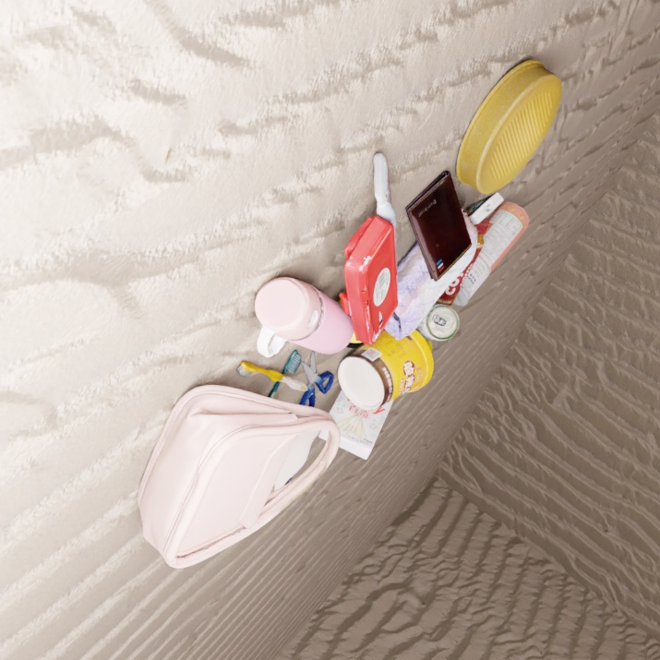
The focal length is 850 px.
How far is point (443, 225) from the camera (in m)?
1.159
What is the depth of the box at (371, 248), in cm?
96.3
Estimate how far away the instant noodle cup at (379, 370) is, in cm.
133.5
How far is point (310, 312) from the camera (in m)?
0.905
